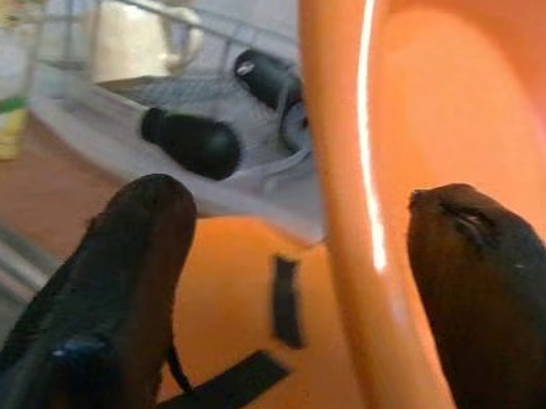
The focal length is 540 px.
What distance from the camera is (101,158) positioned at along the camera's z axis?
0.388 m

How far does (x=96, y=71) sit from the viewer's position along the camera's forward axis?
18.86 inches

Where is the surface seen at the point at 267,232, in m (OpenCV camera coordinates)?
(-0.004, 0.019, 0.377)

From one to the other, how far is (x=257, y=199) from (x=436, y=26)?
0.270 meters

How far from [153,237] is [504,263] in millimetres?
48

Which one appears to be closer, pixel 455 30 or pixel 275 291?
pixel 455 30

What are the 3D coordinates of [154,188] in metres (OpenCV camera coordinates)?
(-0.020, -0.003, 0.091)

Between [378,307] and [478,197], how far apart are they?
0.024 meters

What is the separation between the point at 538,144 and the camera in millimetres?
174

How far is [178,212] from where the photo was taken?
0.092 m

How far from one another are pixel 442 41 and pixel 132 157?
29.3 centimetres

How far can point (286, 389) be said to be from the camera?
0.243m

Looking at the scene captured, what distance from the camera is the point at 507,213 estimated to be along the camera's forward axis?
0.269 ft

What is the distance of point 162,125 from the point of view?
397mm

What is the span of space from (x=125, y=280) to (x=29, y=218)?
0.903ft

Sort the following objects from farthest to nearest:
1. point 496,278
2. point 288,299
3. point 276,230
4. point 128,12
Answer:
point 128,12, point 276,230, point 288,299, point 496,278

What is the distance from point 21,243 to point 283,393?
16.0 cm

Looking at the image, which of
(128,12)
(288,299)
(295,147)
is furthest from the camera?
(295,147)

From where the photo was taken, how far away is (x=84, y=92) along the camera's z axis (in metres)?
0.467

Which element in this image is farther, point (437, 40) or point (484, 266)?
point (437, 40)

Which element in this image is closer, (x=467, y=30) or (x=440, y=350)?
(x=440, y=350)

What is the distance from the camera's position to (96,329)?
0.199ft

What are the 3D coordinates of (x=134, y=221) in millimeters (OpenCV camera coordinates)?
(-21, 3, 80)
